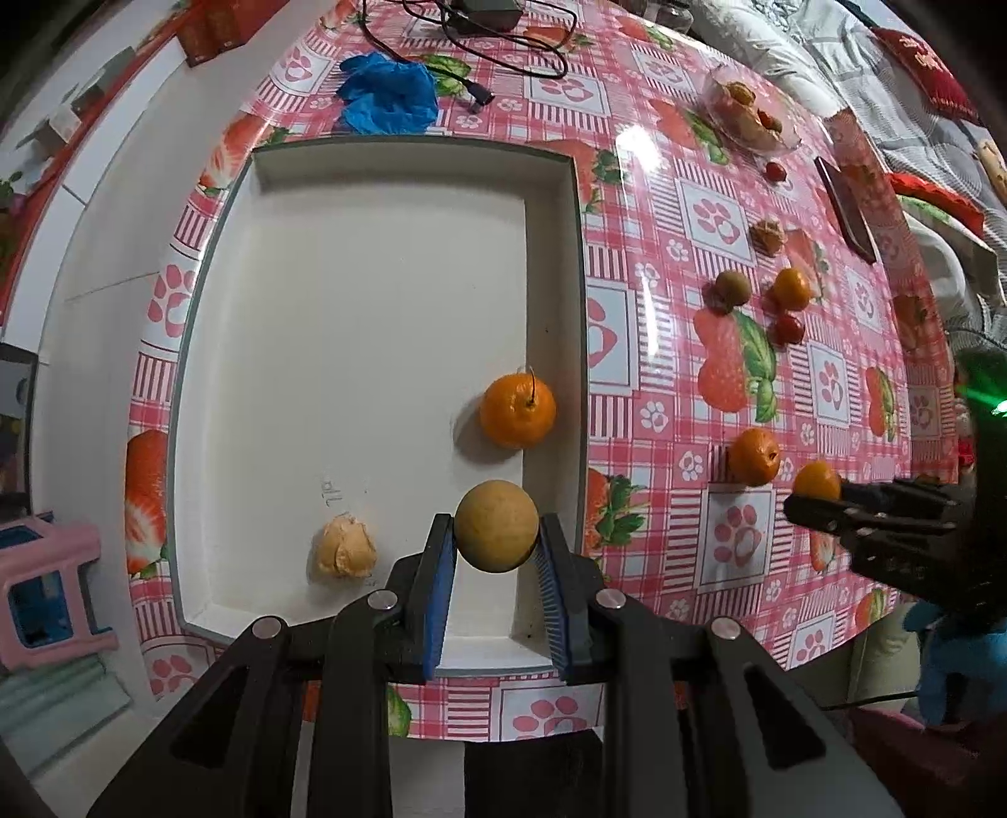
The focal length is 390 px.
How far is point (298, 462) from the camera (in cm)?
20.2
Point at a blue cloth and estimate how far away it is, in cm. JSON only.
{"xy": [403, 109], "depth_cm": 22.5}
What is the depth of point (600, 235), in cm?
24.7
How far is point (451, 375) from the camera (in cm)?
22.0
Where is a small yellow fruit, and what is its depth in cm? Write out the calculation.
Pixel: (495, 518)
Edges: (496, 480), (496, 572)
Size in the image = 572 - 480 = 92 px
True size ≈ 2.8 cm
Distance = focal length × true size / size in the image = 390 × 2.8 / 92 = 11.9 cm
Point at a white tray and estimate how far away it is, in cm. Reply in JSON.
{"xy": [372, 279], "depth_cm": 21.8}
